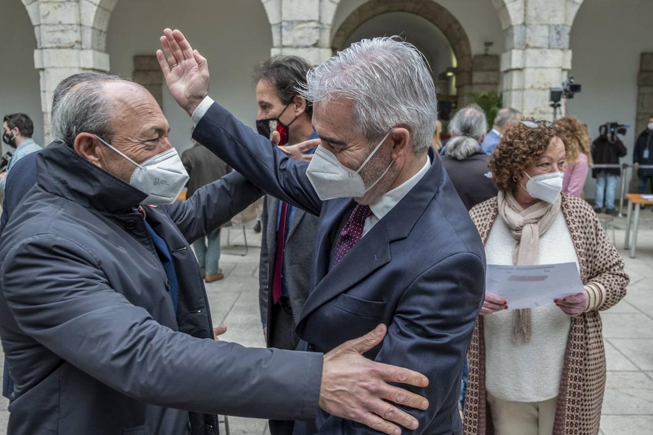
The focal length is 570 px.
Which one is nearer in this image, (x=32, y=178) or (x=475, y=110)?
(x=32, y=178)

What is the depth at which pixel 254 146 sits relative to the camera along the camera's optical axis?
77.6 inches

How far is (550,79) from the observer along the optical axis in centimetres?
920

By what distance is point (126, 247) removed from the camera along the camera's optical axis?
1.46 metres

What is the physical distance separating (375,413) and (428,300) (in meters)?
0.26

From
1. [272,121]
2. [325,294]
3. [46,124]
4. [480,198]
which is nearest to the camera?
[325,294]

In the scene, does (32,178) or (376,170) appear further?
(32,178)

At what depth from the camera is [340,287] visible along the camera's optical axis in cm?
134

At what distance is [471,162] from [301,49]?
5.66 m

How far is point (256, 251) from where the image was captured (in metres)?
8.90

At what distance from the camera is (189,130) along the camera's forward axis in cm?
1350

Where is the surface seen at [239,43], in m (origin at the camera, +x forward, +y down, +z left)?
(13.40, -4.03, 2.01)

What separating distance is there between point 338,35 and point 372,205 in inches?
510

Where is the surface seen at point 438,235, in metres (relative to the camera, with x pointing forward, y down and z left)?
(1.29, 0.04, -0.25)

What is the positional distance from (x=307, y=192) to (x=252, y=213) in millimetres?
7857

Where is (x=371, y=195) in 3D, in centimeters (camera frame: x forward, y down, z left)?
(145, -6, -11)

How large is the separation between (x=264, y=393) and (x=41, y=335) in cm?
49

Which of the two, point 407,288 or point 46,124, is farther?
point 46,124

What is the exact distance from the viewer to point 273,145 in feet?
6.81

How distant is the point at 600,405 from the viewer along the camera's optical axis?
7.70ft

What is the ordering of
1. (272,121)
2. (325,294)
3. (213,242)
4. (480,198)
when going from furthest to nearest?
1. (213,242)
2. (480,198)
3. (272,121)
4. (325,294)

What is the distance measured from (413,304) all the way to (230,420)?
9.52ft

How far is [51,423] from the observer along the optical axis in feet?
4.34
